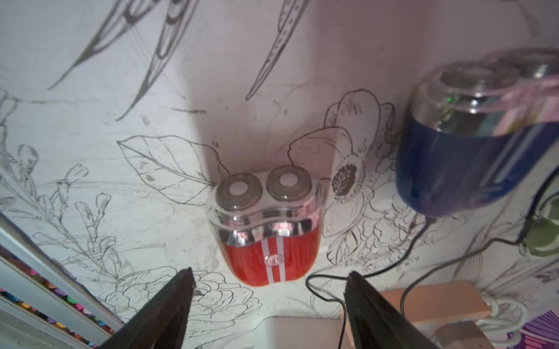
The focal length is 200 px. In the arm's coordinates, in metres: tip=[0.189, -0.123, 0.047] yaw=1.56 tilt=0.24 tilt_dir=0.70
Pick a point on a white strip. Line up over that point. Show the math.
White strip: at (278, 239)
Going straight down, the gripper lands at: (268, 268)
Gap right in the image ≈ 0.005 m
Gap up in the image ≈ 0.024 m
Image right, in the arm's axes = (cos(yaw), sin(yaw)) = (cos(1.56), sin(1.56)) = (0.011, 1.000)
Image up, in the arm's axes = (-sin(yaw), cos(yaw)) = (-1.000, 0.011)
Move = gap right × image right + gap up × image up = 0.005 × (0.011, 1.000) + 0.024 × (-1.000, 0.011) = (-0.024, 0.005) m
Goal = tip + move = (0.189, -0.123) + (-0.024, 0.005) = (0.165, -0.118) m
Length of the move = √((-0.024)² + 0.005²) = 0.025 m
Already lined up (within 0.02 m)? 0.025 ≥ 0.02, so no
